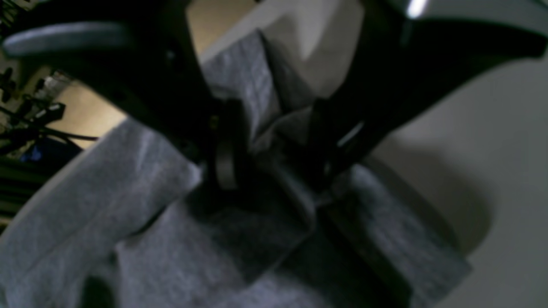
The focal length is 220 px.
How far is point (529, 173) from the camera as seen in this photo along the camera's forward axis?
8.6 centimetres

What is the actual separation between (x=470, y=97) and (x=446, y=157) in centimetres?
3.1

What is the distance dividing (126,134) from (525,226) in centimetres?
21.3

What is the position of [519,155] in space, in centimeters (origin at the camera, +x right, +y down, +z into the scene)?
(9.8, 0.1, 8.9)

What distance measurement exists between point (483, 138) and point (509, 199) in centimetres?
2.6

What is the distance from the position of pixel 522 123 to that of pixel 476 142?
0.021m

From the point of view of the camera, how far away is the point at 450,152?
0.320 feet

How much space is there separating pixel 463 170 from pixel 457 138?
0.046 ft

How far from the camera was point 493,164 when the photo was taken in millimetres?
91

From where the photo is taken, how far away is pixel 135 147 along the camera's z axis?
0.156 m

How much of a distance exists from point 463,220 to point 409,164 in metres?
0.027

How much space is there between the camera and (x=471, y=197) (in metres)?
0.090

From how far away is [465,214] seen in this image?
0.289ft

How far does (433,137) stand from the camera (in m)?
0.102

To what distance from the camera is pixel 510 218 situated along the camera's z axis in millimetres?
83

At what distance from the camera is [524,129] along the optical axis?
0.301 feet

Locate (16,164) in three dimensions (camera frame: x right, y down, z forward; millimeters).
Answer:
(-315, 15, 271)

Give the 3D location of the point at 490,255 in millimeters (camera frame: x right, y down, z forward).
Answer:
(78, 37, 81)
